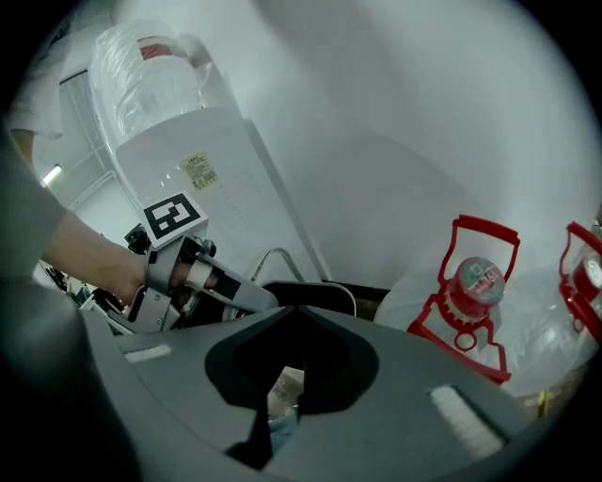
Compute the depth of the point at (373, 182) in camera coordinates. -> 27.1 centimetres
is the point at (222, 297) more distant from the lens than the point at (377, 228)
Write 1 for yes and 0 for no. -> 0
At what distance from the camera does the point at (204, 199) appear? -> 23.6 centimetres
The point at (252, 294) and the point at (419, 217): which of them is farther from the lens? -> the point at (419, 217)
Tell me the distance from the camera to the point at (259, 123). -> 27.9 centimetres
